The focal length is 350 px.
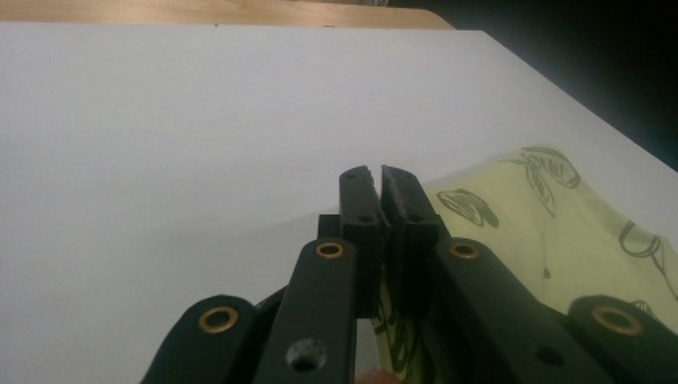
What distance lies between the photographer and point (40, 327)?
12.0 cm

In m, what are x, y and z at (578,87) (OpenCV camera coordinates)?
(0.317, -0.139, 0.457)

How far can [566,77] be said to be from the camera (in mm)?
467

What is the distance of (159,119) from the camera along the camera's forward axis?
0.661 feet

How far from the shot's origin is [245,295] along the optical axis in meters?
0.149

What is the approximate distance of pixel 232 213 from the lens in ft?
0.572

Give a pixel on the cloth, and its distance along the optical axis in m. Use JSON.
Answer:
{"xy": [544, 216], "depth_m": 0.233}

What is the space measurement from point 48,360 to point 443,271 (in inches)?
5.18

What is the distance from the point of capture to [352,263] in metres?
0.070

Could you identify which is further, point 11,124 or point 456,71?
point 456,71

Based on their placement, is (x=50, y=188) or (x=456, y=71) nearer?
(x=50, y=188)

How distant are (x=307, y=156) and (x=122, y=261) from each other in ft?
0.379

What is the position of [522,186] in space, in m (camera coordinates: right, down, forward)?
(0.132, -0.004, 0.249)

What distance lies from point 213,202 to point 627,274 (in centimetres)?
25.8

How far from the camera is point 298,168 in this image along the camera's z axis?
0.209 metres

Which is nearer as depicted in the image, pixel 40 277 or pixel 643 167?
pixel 40 277

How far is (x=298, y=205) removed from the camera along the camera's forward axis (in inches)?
7.50

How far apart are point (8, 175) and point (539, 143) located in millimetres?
380
